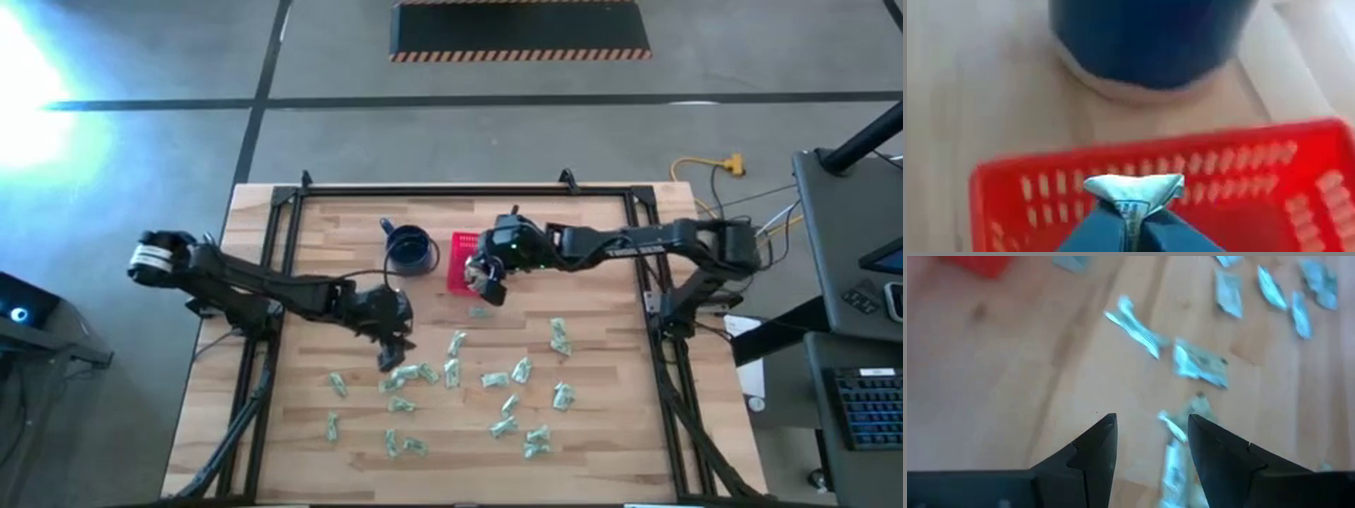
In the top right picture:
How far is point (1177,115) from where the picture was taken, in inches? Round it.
10 inches

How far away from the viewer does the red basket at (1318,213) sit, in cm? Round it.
22 centimetres

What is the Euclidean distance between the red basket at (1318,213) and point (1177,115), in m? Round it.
0.09 metres

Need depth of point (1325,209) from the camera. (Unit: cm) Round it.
21 centimetres

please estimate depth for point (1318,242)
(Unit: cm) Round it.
22 centimetres

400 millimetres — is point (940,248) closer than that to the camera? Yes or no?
yes

